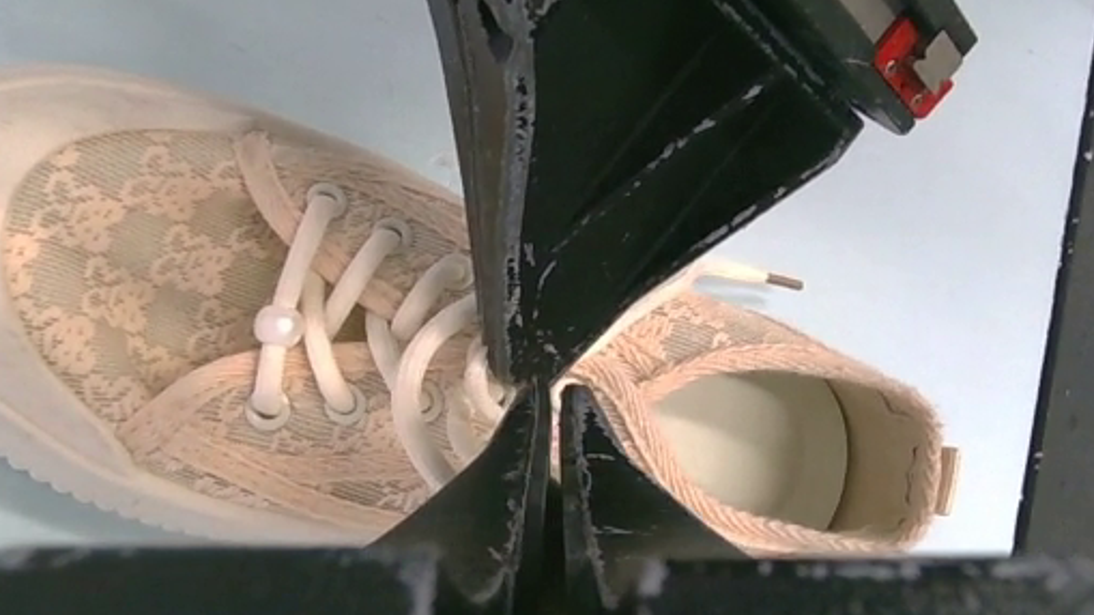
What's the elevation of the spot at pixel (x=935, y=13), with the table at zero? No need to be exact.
Approx. 15 cm
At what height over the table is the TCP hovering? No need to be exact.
Approx. 9 cm
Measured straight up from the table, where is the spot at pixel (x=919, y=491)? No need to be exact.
Approx. 8 cm
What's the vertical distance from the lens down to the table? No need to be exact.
Approx. 23 cm
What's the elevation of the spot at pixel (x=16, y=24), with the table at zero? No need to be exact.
Approx. 0 cm
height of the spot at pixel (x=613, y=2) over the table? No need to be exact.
Approx. 13 cm
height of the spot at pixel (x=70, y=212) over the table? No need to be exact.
Approx. 5 cm
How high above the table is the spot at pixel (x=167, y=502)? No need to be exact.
Approx. 4 cm
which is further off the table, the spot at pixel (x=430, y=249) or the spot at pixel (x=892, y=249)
The spot at pixel (x=430, y=249)
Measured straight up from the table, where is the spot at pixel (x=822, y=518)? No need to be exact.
Approx. 4 cm
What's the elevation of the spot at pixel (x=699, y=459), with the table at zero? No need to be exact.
Approx. 4 cm
